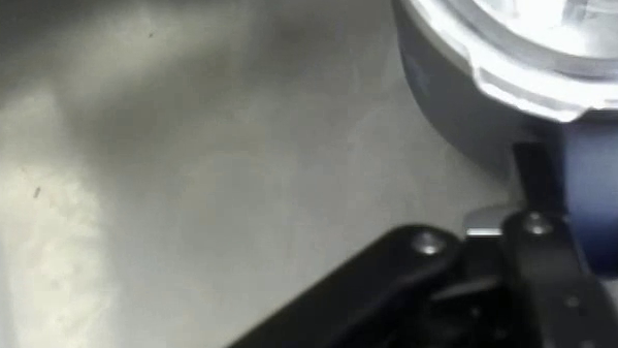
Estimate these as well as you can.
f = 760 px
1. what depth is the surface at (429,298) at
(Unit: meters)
0.113 m
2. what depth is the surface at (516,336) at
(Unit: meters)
0.114 m
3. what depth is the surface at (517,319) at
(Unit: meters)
0.112 m
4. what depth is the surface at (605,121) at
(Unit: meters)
0.135 m
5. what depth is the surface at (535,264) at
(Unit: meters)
0.111 m
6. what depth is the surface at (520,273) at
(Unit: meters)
0.110 m
